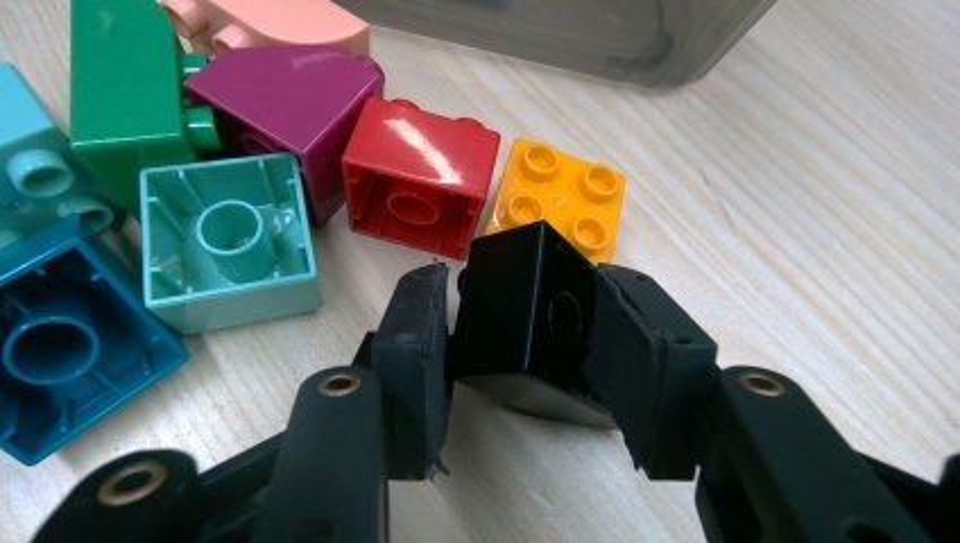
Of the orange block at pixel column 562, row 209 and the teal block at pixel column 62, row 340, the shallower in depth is the teal block.
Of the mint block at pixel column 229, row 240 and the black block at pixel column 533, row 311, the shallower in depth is the black block.
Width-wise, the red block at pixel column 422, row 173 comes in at 3.1 cm.
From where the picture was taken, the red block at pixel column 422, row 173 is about 10.5 cm away.
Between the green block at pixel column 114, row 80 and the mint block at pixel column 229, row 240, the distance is 4.0 cm.
